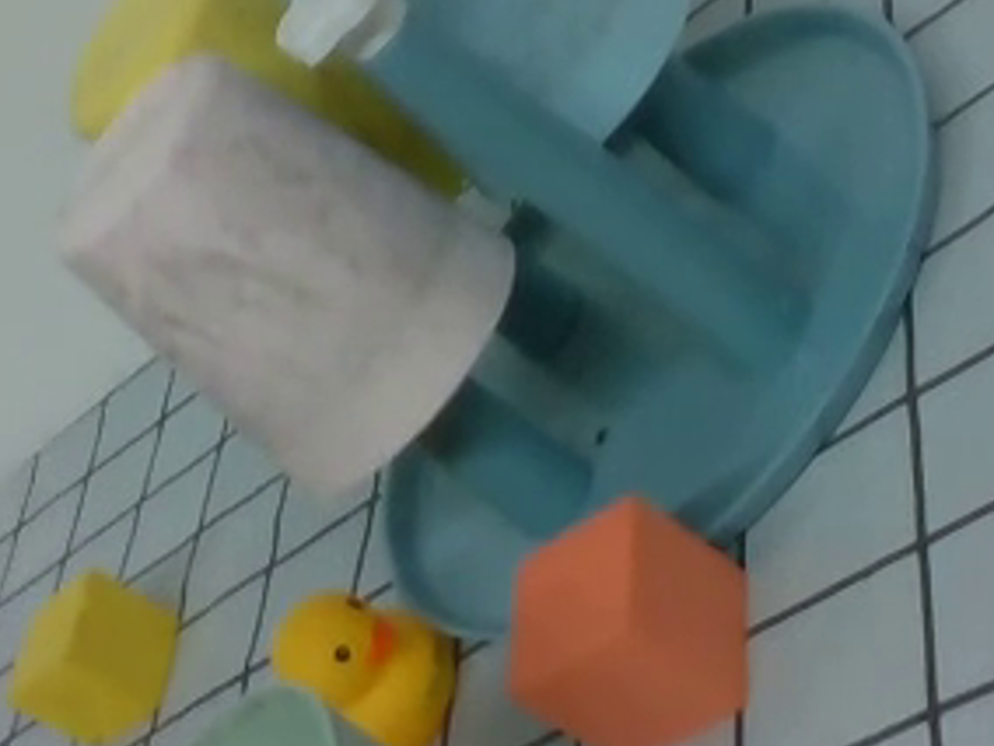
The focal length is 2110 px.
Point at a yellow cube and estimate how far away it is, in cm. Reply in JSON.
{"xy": [89, 681], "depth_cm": 62.1}
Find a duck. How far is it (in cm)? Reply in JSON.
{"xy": [379, 663], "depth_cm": 49.1}
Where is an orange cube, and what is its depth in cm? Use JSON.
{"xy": [628, 604], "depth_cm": 40.8}
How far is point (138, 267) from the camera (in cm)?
43.5
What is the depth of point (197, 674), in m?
0.616
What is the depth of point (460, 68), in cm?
42.4
